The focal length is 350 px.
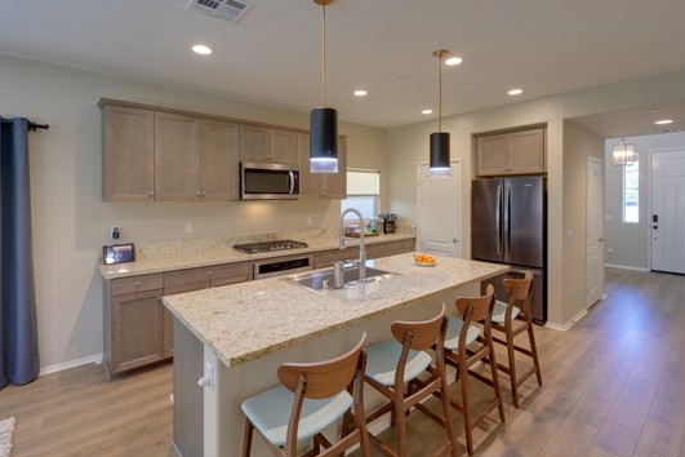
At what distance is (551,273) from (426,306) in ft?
7.52

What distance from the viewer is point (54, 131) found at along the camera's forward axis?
130 inches

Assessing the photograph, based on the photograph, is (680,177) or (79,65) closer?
(79,65)

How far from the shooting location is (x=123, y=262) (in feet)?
11.4

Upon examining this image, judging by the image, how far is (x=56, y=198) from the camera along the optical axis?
3332 mm

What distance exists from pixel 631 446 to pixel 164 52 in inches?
172

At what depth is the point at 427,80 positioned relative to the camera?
3446 millimetres

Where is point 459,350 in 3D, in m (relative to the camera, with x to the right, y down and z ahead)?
(0.73, 0.74, 2.13)

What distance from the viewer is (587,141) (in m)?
4.35

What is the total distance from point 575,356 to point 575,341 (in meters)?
0.41

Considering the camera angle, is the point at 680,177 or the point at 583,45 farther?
the point at 680,177

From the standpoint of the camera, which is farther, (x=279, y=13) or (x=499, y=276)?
(x=499, y=276)

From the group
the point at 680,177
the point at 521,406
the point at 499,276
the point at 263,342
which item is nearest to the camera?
the point at 263,342

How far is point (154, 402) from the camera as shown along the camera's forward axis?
2854 millimetres

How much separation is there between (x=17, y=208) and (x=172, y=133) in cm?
132

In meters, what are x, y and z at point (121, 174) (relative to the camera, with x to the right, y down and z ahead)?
(-1.98, -0.50, 3.35)

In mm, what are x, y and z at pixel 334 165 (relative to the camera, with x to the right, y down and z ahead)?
(-38, -409, 2257)

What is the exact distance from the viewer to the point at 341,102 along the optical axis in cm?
436

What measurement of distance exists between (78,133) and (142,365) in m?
2.18

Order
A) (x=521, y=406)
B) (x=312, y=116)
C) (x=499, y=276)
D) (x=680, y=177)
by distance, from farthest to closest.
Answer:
(x=680, y=177)
(x=499, y=276)
(x=521, y=406)
(x=312, y=116)

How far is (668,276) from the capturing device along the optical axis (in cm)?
611

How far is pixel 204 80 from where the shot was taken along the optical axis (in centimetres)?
361

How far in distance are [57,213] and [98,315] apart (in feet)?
3.32
